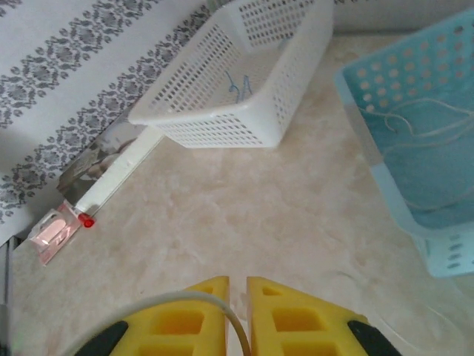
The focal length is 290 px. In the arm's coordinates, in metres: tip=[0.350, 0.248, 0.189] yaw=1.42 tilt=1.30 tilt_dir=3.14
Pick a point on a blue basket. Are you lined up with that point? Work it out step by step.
Blue basket: pixel (422, 161)
Spot straight below the gripper: below the picture
Error right in the picture ≈ 0.116 m
Error up in the picture ≈ 0.172 m
Picture right, in the arm's axes = (cos(yaw), sin(yaw)) = (cos(1.42), sin(1.42)) = (0.150, 0.989)
Picture up, in the arm's axes = (-sin(yaw), cos(yaw)) = (-0.989, 0.150)
Move = error right * picture right + error up * picture up = 0.116 * (0.150, 0.989) + 0.172 * (-0.989, 0.150) = (-0.153, 0.141) m
Target = tip + move = (0.350, 0.248) + (-0.153, 0.141) = (0.197, 0.389) m
Length of the move = sqrt((-0.153)^2 + 0.141^2) = 0.208 m
Lined up (within 0.02 m)? 0.208 >= 0.02, so no
